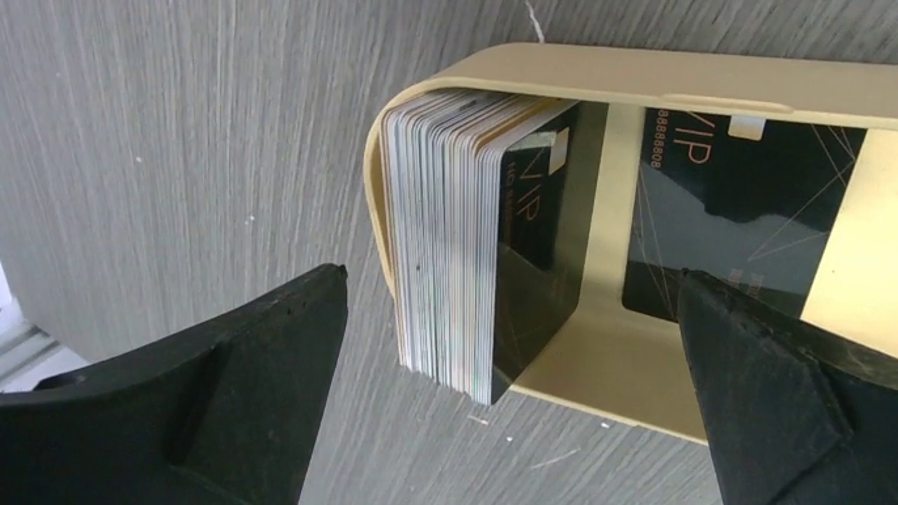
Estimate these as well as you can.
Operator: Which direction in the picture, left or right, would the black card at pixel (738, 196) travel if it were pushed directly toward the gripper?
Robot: left
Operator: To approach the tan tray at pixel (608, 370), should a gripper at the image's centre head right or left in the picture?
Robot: right
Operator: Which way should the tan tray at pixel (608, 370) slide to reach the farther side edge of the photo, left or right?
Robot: left
